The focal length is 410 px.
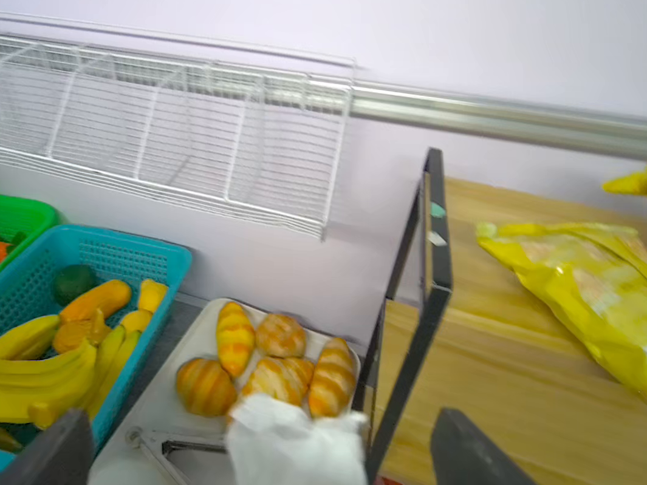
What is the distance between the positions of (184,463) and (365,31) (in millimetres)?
527

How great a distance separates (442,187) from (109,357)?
1.555 feet

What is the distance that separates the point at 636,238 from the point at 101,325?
557 mm

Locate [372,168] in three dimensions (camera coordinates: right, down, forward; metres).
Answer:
(0.062, -0.096, 0.566)

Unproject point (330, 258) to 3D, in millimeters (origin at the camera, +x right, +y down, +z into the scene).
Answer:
(6, 21, 656)

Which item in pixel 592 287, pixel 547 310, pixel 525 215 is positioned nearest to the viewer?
pixel 592 287

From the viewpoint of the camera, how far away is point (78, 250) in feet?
2.186

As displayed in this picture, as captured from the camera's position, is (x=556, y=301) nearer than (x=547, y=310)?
Yes

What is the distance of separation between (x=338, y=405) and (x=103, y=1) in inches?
23.56

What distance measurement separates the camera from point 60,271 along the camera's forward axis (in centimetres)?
64.1

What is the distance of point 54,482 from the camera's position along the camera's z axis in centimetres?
7.0

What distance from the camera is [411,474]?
15.13 inches

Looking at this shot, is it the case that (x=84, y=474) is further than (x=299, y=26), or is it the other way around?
(x=299, y=26)

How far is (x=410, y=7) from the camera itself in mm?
442

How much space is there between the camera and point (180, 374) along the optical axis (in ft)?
1.847

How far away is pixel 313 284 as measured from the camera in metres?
0.688

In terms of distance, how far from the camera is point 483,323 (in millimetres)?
284

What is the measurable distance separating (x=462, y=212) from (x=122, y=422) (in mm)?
489

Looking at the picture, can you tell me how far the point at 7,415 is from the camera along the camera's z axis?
0.429 m

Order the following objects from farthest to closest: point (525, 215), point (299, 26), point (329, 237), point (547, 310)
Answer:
point (329, 237) → point (299, 26) → point (525, 215) → point (547, 310)

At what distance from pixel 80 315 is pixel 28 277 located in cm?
10.9

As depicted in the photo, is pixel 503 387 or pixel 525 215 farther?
pixel 503 387

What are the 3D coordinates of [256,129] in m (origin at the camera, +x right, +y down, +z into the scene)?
(-0.094, -0.147, 0.548)
